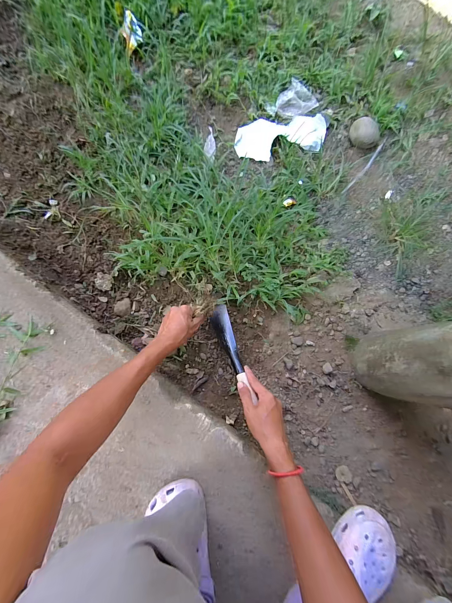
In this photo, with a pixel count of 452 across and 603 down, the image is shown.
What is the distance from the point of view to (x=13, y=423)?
1.521 feet

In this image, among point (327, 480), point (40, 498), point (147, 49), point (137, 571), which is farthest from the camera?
point (147, 49)

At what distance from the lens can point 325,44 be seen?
789 millimetres

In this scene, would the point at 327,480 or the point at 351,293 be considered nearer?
the point at 327,480

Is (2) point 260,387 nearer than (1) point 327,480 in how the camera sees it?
Yes

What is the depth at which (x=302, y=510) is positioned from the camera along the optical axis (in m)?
0.343

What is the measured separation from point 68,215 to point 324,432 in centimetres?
81.1

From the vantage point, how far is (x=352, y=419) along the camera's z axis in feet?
1.918

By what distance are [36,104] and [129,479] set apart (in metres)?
0.956

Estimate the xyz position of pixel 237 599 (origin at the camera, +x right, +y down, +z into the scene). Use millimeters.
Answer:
(20, 512, 430)

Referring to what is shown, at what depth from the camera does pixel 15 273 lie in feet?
1.711

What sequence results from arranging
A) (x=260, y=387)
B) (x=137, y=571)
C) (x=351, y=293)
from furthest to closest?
(x=351, y=293), (x=260, y=387), (x=137, y=571)

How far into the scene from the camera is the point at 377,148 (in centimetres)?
75.5

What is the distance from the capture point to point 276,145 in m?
0.704

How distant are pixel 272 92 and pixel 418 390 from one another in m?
0.878

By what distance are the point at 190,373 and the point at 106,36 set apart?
939 millimetres

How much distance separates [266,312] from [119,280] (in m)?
0.368

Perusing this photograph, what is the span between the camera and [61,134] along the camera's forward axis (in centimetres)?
67.7

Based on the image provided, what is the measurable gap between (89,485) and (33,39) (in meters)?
1.147

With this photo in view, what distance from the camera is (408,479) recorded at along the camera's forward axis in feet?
1.872

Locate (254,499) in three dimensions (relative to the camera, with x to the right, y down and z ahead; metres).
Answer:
(0.053, 0.371, 0.470)

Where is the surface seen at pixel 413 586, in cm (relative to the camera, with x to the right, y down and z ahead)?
(33.7, 51.4, 45.1)

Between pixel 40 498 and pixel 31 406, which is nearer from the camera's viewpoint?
pixel 40 498
